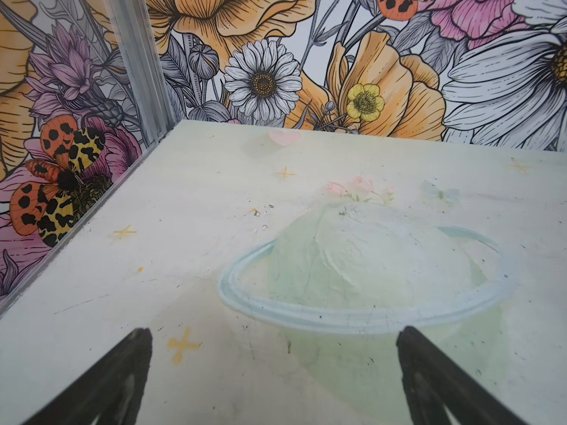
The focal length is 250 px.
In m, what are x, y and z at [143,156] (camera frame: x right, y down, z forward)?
(-0.248, -0.093, 0.439)

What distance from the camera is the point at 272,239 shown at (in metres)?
0.262

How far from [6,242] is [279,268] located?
0.905ft

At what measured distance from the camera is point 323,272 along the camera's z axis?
238 millimetres

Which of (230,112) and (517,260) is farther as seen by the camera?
(230,112)

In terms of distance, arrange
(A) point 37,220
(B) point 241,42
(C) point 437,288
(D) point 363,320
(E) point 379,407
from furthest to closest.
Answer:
1. (B) point 241,42
2. (A) point 37,220
3. (C) point 437,288
4. (D) point 363,320
5. (E) point 379,407

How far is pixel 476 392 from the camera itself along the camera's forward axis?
0.231 feet

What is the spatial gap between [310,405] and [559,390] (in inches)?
6.58

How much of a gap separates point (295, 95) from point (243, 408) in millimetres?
390

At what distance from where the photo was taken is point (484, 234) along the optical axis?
277 mm

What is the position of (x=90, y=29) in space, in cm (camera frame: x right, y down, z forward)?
(-24.8, -22.0, 30.7)

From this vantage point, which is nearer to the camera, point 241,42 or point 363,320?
point 363,320

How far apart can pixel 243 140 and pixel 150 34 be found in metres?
0.208

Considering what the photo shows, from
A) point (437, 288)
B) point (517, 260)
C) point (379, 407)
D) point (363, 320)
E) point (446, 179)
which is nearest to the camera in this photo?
point (379, 407)

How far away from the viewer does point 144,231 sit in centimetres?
26.3

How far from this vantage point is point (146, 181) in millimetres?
321

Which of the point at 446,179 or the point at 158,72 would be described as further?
the point at 158,72

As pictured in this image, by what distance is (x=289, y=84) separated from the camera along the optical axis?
1.326ft

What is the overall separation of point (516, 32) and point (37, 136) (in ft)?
1.923

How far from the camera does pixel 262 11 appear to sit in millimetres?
345

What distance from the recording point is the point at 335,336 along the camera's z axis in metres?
0.201

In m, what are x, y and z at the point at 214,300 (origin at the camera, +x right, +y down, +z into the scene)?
(-0.059, 0.068, 0.216)

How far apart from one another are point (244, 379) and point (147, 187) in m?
0.237
